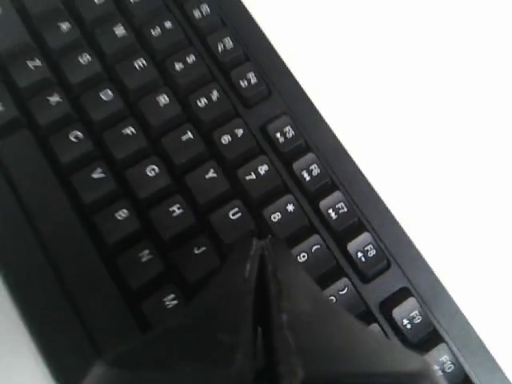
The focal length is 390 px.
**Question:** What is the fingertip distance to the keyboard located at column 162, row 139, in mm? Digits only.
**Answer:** 74

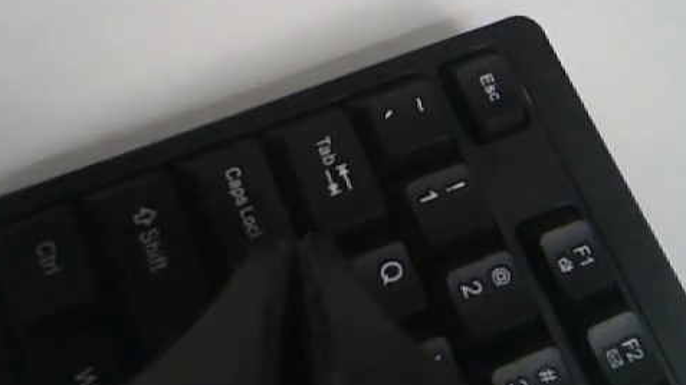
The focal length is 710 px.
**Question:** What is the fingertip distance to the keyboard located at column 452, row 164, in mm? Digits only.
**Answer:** 47

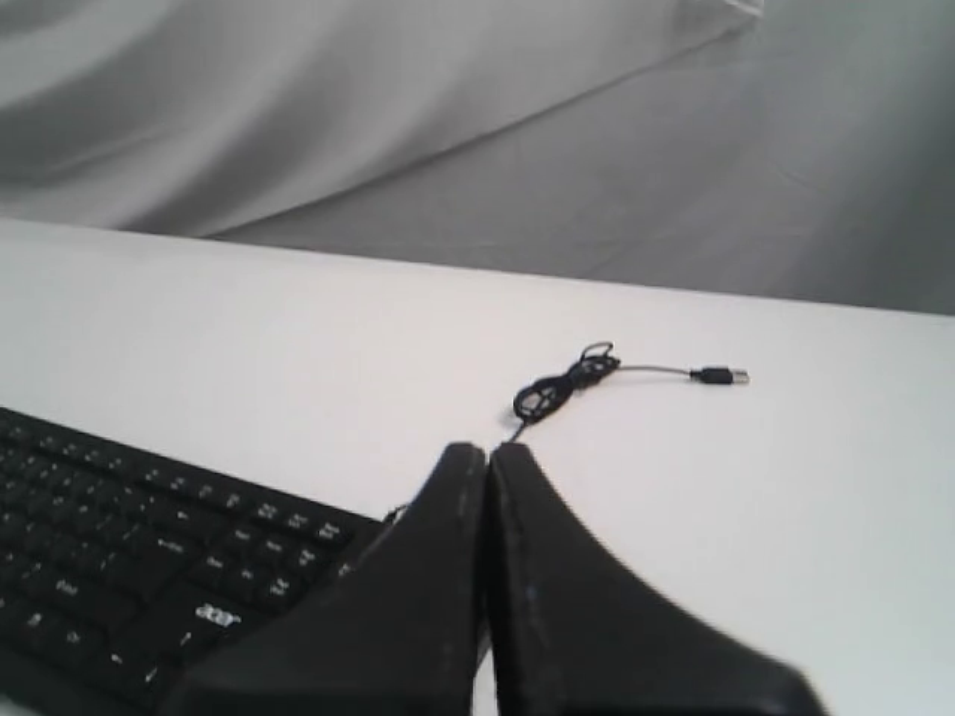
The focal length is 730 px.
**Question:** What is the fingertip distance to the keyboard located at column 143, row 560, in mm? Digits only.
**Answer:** 294

